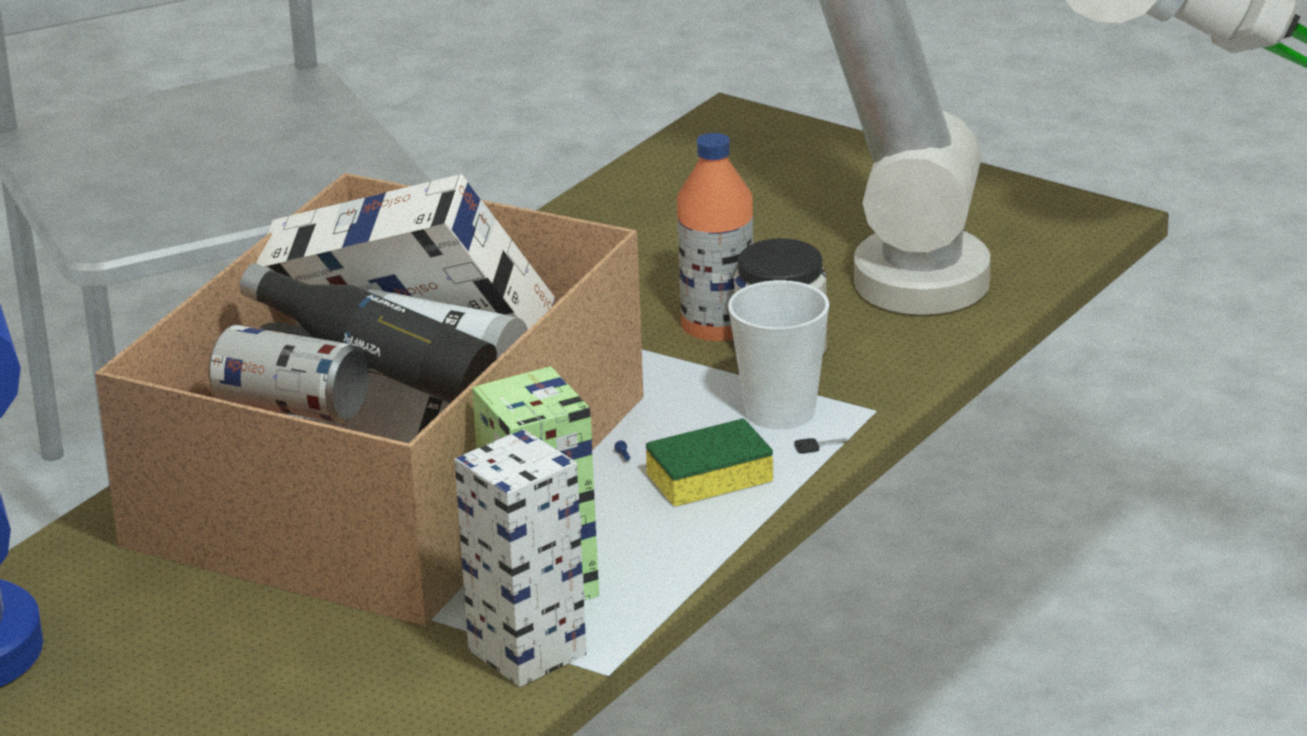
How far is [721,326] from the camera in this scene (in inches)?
121.08

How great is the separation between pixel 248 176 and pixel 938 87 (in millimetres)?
1541

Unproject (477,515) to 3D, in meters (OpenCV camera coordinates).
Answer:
(-0.137, 0.114, 2.567)

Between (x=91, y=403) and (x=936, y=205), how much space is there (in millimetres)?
1607

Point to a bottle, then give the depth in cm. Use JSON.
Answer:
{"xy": [711, 238], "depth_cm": 303.0}

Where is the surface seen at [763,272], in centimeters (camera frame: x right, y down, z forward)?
(9.9, -8.7, 298.8)

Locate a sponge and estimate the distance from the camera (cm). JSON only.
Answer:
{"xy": [709, 461], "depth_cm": 283.2}

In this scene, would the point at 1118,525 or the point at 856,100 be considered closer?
the point at 856,100

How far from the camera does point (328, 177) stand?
12.525 ft

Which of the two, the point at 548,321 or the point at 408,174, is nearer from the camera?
the point at 548,321

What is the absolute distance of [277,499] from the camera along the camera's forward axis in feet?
8.84

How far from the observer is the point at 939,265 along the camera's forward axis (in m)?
3.11

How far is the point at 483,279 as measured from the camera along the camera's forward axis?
285.4 centimetres

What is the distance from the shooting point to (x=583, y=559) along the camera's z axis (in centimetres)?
269.2

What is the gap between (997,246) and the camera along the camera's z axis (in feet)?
10.59

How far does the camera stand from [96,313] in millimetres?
3679

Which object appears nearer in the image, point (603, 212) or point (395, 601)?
point (395, 601)

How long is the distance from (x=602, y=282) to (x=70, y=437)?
1.54 meters

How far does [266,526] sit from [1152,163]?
2374 millimetres
